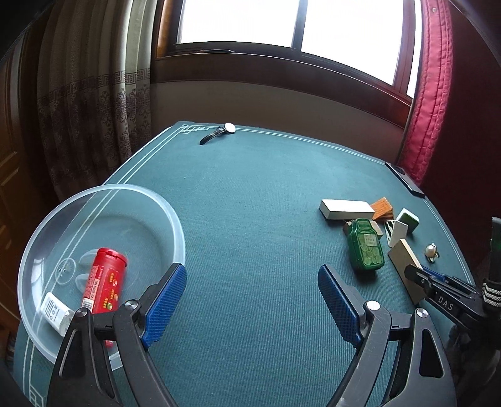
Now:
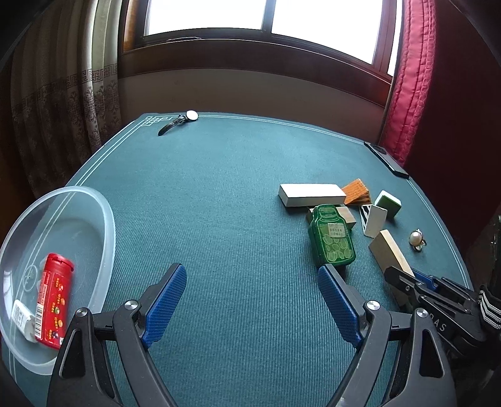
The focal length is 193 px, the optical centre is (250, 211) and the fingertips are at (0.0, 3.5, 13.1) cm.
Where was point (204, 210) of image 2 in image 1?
[259, 218]
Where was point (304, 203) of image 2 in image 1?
[342, 217]
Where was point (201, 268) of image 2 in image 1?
[261, 268]
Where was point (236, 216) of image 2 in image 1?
[287, 225]
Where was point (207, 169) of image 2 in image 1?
[255, 181]
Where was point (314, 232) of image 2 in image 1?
[353, 241]
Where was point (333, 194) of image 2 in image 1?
[364, 210]
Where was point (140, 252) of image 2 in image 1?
[201, 252]
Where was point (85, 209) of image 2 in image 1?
[135, 207]
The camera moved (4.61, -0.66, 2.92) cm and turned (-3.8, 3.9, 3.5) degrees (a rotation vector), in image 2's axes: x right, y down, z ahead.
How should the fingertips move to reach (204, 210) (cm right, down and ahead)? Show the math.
Same point in image 1: (259, 218)
Lens distortion: small
Corrected for the turn = (259, 218) rotated by (3.8, -3.9, -3.5) degrees = (246, 205)
Shift in x = 246 - 204 = 42 px
Pixels from centre = 246 - 250 = -4 px
Depth = (focal length * move right - pixels from centre * move ahead) / shift = (193 * 4.61 - (-4) * 2.92) / 42 = (889.73 - (-11.68)) / 42 = 901.41 / 42 = 21.5 cm
Right of the camera = (x - centre x) * depth / focal length = (204 - 250) * 21.5 / 193 = -5.1 cm
Down from the camera = (y - centre y) * depth / focal length = (210 - 211) * 21.5 / 193 = -0.1 cm
Offset = (right, down, depth) - fingertips = (-5.1, -0.1, 21.5) - (0.0, 3.5, 13.1) = (-5.1, -3.6, 8.4) cm
Between the fingers? no
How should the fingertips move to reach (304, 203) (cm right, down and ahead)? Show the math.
Same point in image 1: (342, 217)
Lens distortion: too large to triangulate
Depth by eye ≈ 23.5 cm
Right of the camera ≈ 6.8 cm
Down from the camera ≈ -1.0 cm
Offset = (right, down, depth) - fingertips = (6.8, -1.0, 23.5) - (0.0, 3.5, 13.1) = (6.8, -4.5, 10.4) cm
Between the fingers? no
